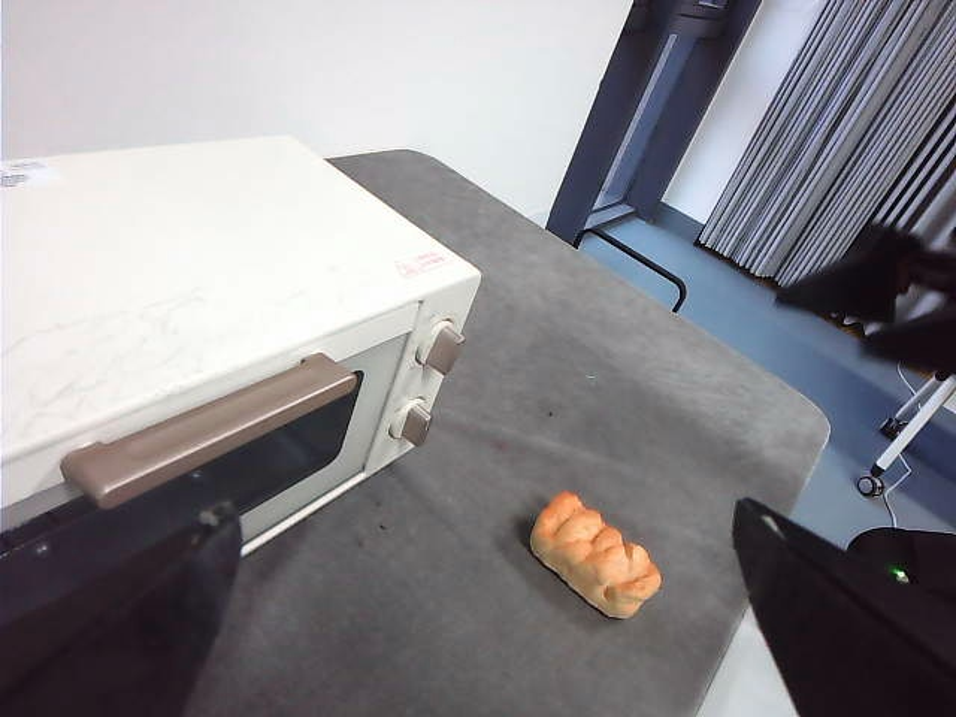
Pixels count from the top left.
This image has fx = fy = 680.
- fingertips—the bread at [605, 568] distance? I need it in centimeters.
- approximately 42.5 cm
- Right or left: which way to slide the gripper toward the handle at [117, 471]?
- left
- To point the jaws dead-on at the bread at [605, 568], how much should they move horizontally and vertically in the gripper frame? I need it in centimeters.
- right: 8.8 cm, down: 26.0 cm
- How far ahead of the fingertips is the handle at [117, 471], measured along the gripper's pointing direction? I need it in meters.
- approximately 0.131 m
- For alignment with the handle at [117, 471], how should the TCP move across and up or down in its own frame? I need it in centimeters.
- left: 14.7 cm, down: 6.4 cm
